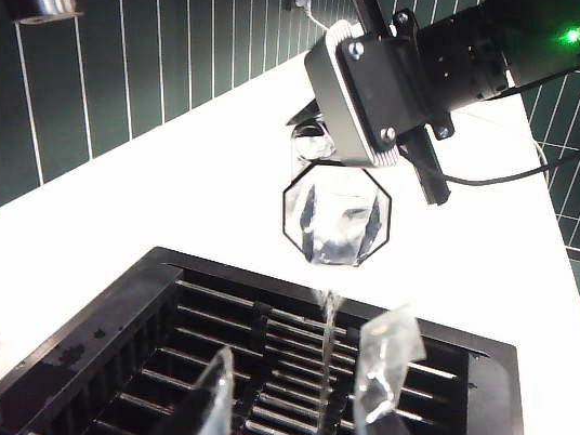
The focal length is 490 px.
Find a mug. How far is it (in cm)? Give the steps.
Location: (338, 214)
Opposite edges: (283, 212), (389, 217)
Size in the image = sqrt((389 - 283)^2 + (217 - 212)^2) = 106 px
Real size ≈ 7.4 cm
Depth = focal length * real size / size in the image = 490 * 7.4 / 106 = 34.2 cm
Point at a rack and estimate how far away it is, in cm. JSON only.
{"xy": [255, 368], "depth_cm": 49.9}
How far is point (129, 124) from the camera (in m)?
0.651
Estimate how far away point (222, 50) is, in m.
0.839
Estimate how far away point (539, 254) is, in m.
0.645
